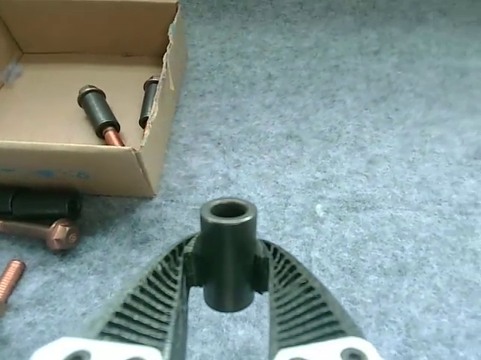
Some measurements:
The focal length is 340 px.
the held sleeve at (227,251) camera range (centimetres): 10.6
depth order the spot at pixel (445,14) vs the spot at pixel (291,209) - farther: spot at pixel (445,14)
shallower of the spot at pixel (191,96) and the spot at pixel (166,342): spot at pixel (166,342)
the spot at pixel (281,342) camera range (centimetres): 7.9
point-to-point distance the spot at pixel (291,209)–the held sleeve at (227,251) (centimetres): 12.0
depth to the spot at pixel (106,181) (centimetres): 21.2
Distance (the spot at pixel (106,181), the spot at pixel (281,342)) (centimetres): 16.9
